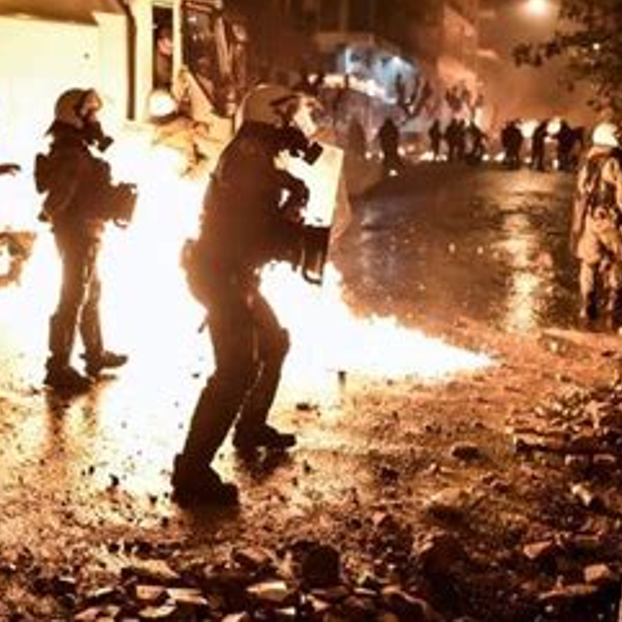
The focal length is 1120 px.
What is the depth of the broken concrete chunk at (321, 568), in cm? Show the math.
Edge pixels: (321, 544), (321, 588)
Physical span ≈ 17.7 cm
Span in the image = 588 − 544 = 44 px
Distance = focal length × physical span / span in the image = 1120 × 17.7 / 44 = 450.5 cm
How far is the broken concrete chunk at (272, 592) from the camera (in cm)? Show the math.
Edge pixels: (246, 591), (292, 591)
Physical span ≈ 17.7 cm
Span in the image = 292 − 246 = 46 px
Distance = focal length × physical span / span in the image = 1120 × 17.7 / 46 = 431.0 cm
